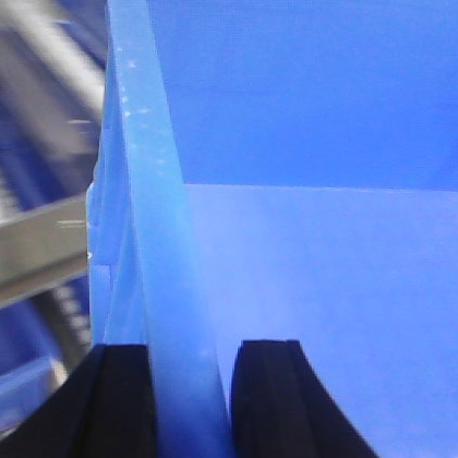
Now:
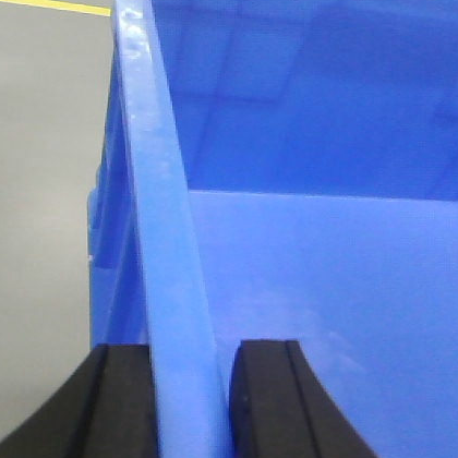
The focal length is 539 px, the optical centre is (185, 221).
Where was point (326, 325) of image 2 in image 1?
[334, 334]
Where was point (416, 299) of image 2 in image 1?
[425, 305]
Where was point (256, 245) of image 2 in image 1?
[261, 251]
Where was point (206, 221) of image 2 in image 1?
[209, 226]
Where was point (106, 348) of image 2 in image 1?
on the gripper
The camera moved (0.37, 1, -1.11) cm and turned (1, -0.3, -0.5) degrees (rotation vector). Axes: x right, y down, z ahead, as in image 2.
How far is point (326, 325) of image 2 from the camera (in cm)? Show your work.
Match in image 1: (334, 334)
Lens distortion: small
Without the rotation = (334, 334) rotated by (-1, 0.3, 0.5) degrees = (337, 345)
Parallax in y = 345 - 325 = 20 px
Pixels from centre = 345 - 221 = 124 px
Depth = (focal length * move down - pixels from centre * move ahead) / parallax = (539 * 1 - 124 * (-1.11)) / 20 = (539 - (-137.64)) / 20 = 676.64 / 20 = 33.8 cm
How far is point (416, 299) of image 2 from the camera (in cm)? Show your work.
Match in image 1: (425, 305)
Lens distortion: small
Without the rotation = (425, 305) rotated by (-1, 0.3, 0.5) degrees = (428, 317)
Parallax in y = 317 - 299 = 18 px
Pixels from centre = 317 - 221 = 96 px
Depth = (focal length * move down - pixels from centre * move ahead) / parallax = (539 * 1 - 96 * (-1.11)) / 18 = (539 - (-106.56)) / 18 = 645.56 / 18 = 35.9 cm
